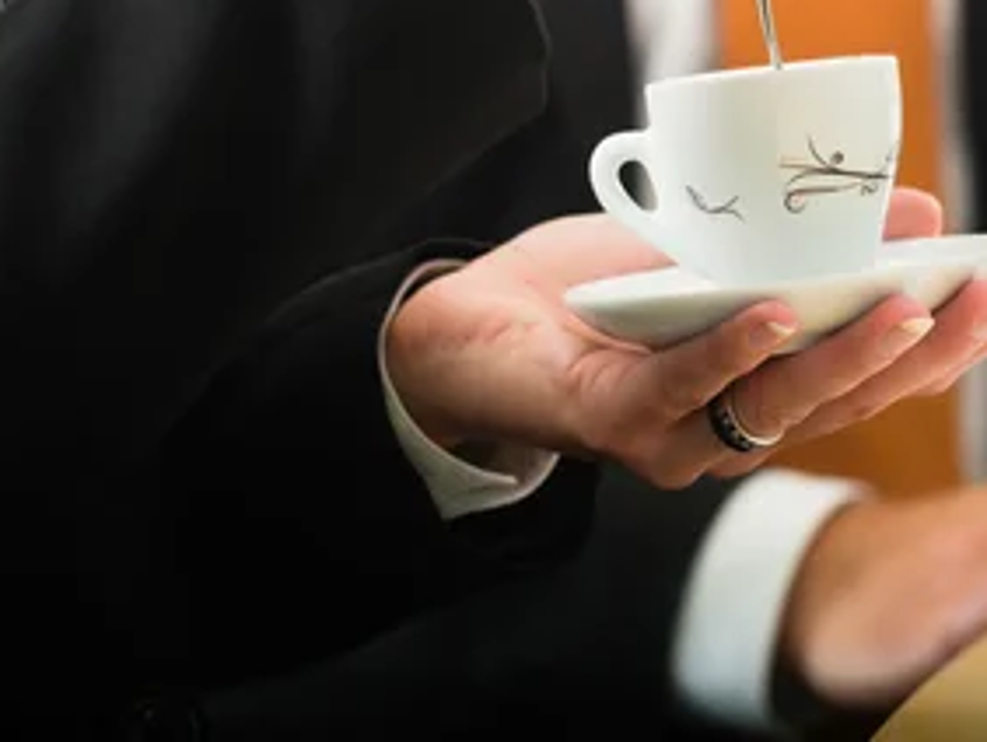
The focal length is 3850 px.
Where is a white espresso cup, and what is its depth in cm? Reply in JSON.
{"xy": [761, 169], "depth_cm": 100.9}
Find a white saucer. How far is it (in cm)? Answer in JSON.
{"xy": [810, 299], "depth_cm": 95.4}
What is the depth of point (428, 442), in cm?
108.3
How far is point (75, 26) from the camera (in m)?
0.93
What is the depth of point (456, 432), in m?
1.09
